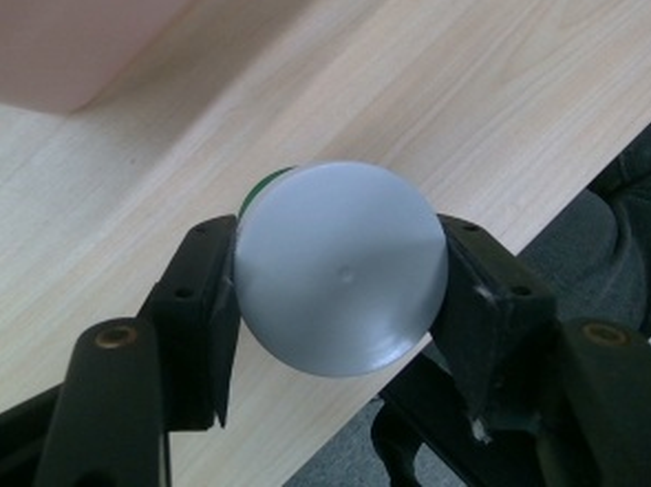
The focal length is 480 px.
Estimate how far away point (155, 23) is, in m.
0.179
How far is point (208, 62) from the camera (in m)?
0.203
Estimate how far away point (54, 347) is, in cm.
20.8
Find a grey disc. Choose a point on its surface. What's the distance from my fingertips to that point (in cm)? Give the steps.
Where the fingertips would meet: pixel (327, 254), depth ≈ 11.4 cm
Grey disc: pixel (338, 265), depth ≈ 8.1 cm
Ahead = object depth − fingertip depth = 8.1 − 11.4 = -3.3 cm
Right of the fingertips ≈ -0.1 cm
Down from the fingertips ≈ 0.0 cm
Total distance = √(ahead² + right² + down²) = √((-3.3)² + (-0.1)² + 0.0²) = 3.3 cm
